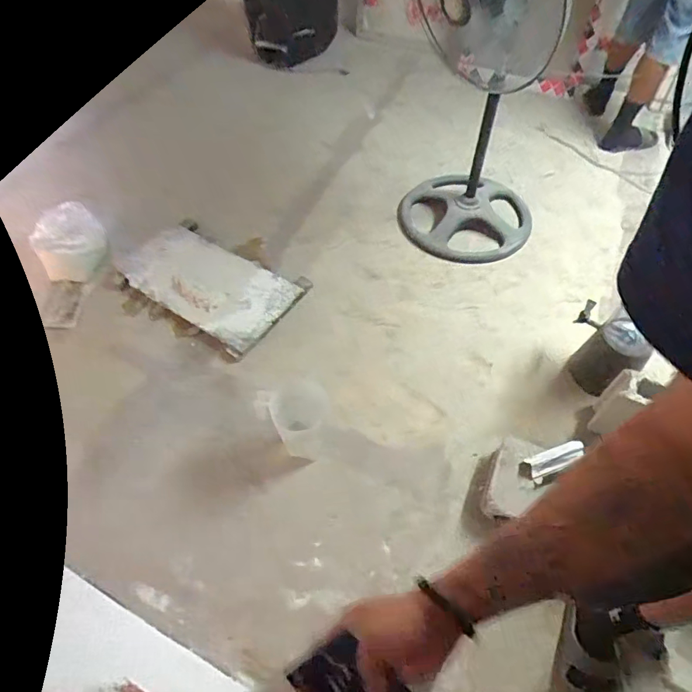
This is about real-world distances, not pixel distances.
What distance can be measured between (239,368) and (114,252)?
0.577 m

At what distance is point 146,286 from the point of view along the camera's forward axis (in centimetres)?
146.7

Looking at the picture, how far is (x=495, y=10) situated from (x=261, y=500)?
1287 millimetres

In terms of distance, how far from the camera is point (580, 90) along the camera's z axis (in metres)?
2.194

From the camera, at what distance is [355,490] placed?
1.148m

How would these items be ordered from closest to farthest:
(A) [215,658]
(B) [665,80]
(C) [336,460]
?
(A) [215,658]
(C) [336,460]
(B) [665,80]

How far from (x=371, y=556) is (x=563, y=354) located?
78.9 cm

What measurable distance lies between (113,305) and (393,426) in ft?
3.046

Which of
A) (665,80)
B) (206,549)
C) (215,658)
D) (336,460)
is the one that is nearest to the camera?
(215,658)

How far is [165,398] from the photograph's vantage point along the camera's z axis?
1.231 meters

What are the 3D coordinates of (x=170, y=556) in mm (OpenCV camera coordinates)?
(-404, 483, 1061)

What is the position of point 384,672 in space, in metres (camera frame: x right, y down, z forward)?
(0.032, 0.267, 0.377)

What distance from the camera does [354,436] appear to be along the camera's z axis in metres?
1.220

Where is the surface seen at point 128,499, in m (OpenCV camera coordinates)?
(-0.528, 0.373, 1.122)

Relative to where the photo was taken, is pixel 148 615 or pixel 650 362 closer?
pixel 148 615

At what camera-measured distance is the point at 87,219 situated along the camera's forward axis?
4.722ft

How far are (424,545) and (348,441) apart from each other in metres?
0.309

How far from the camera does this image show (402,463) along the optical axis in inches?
47.24

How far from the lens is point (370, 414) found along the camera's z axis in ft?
4.104

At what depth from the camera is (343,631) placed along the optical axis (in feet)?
1.342

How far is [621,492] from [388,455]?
0.889 m

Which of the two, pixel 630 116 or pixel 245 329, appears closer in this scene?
pixel 245 329

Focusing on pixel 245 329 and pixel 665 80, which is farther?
pixel 665 80
